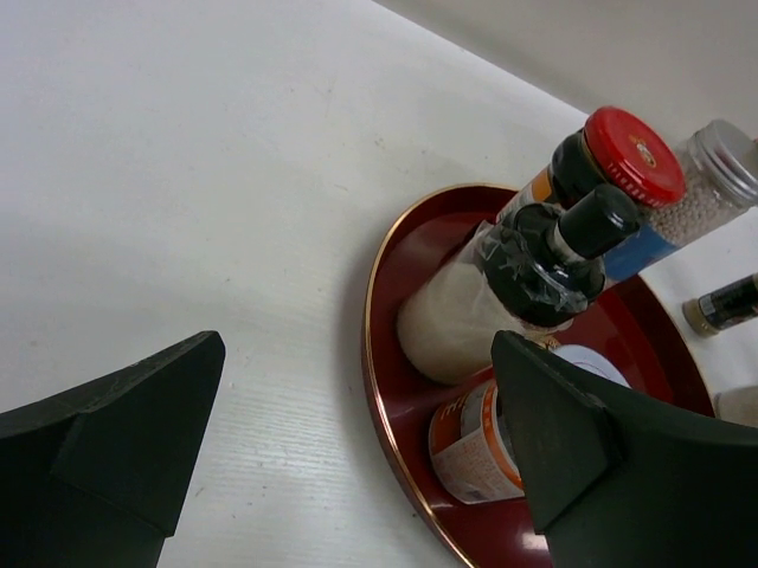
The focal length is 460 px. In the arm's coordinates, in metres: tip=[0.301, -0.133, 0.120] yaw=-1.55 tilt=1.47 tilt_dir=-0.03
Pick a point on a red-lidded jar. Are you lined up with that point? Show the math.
Red-lidded jar: pixel (617, 150)
Going straight down, the gripper lands at: (264, 429)
Gap right in the picture: about 0.127 m
Gap up in the picture: about 0.118 m
Picture right, in the arm's axes = (cos(yaw), sin(yaw)) = (cos(-1.55), sin(-1.55)) = (0.021, -1.000)
Picture up, in the arm's axes = (-sin(yaw), cos(yaw)) = (1.000, 0.021)
Move = gap right * picture right + gap up * picture up = 0.127 * (0.021, -1.000) + 0.118 * (1.000, 0.021) = (0.121, -0.125) m
Target = tip + move = (0.301, -0.133) + (0.121, -0.125) = (0.422, -0.258) m
Distance to move = sqrt(0.121^2 + (-0.125)^2) = 0.174 m
Lined up (within 0.02 m)? 0.174 >= 0.02, so no
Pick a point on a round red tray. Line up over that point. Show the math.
Round red tray: pixel (628, 326)
Going straight down, the gripper lands at: (264, 429)
Gap right in the picture: about 0.302 m
Gap up in the picture: about 0.123 m
Picture right, in the arm's axes = (cos(yaw), sin(yaw)) = (cos(-1.55), sin(-1.55)) = (0.021, -1.000)
Picture up, in the arm's axes = (-sin(yaw), cos(yaw)) = (1.000, 0.021)
Move = gap right * picture right + gap up * picture up = 0.302 * (0.021, -1.000) + 0.123 * (1.000, 0.021) = (0.129, -0.299) m
Target = tip + move = (0.301, -0.133) + (0.129, -0.299) = (0.430, -0.432) m
Distance to move = sqrt(0.129^2 + (-0.299)^2) = 0.326 m
Lined up before moving (within 0.02 m)? 0.326 >= 0.02, so no
